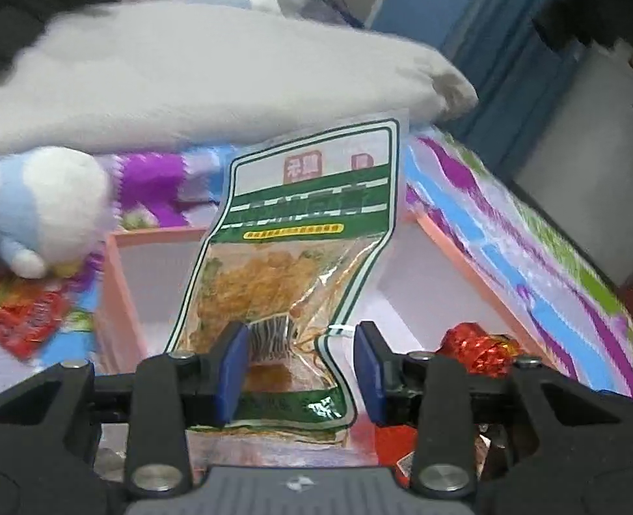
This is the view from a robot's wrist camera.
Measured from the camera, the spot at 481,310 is 0.47 meters away.
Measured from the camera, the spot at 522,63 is 2.16 meters away.
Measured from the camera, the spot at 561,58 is 2.03 meters away.
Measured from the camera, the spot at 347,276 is 0.15 meters away.
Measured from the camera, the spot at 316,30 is 0.98 meters away.
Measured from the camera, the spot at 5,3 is 0.56 meters away.
